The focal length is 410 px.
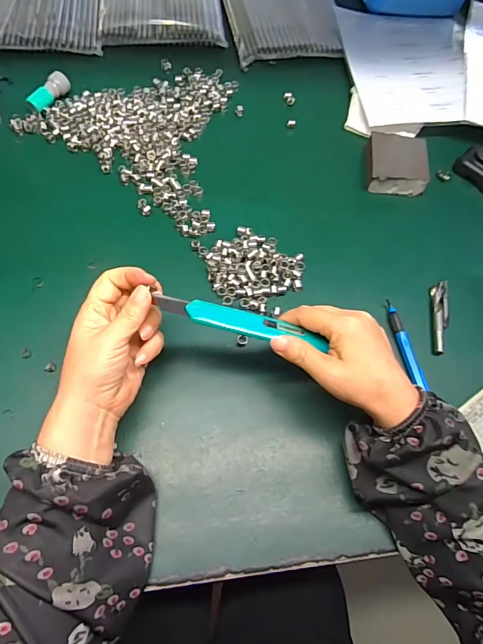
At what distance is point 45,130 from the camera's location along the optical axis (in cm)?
51.2

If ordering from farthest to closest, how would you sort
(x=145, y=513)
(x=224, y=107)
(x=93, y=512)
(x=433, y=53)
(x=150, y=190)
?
(x=433, y=53) > (x=224, y=107) > (x=150, y=190) > (x=145, y=513) > (x=93, y=512)

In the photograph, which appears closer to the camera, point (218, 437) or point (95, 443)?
point (95, 443)

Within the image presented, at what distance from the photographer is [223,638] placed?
1.440ft

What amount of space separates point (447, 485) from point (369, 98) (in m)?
0.505

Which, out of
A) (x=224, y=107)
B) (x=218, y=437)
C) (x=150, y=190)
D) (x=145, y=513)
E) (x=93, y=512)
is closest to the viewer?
(x=93, y=512)

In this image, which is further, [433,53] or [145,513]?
[433,53]

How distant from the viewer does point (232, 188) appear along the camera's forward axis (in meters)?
0.496

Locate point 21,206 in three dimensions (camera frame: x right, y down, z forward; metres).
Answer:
(-0.249, -0.131, 0.462)

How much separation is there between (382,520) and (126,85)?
23.72 inches

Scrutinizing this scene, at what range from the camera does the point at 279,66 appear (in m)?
0.608

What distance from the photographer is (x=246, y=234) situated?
1.487 feet

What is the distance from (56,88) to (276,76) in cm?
30.6

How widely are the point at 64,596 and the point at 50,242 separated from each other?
0.332 m

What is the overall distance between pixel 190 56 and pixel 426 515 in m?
0.649

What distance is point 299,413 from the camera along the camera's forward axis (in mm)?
373

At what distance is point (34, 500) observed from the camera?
0.878 ft

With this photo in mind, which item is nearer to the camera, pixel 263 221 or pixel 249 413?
pixel 249 413

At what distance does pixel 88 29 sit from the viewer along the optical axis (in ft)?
1.962

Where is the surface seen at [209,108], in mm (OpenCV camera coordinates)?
(-44, -289, 550)

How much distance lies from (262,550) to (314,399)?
13.2 cm

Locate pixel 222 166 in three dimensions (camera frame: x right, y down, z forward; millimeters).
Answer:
(-24, -195, 509)

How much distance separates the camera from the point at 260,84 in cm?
58.6
